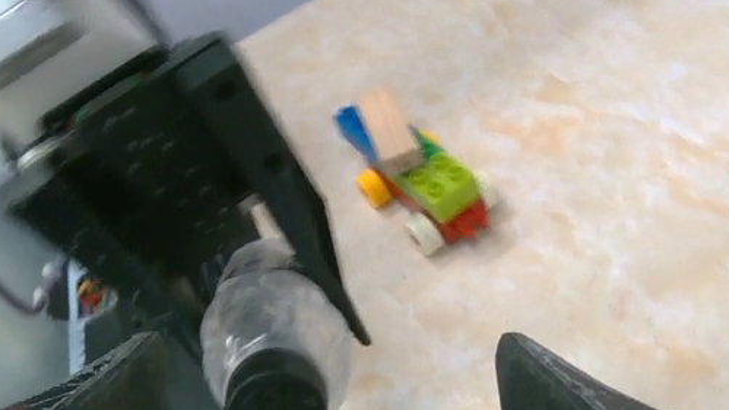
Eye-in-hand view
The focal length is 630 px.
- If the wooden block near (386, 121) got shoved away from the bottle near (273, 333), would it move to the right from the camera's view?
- Yes
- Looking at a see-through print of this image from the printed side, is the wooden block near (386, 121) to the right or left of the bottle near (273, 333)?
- Right
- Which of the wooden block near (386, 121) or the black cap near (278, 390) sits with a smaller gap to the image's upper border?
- The wooden block
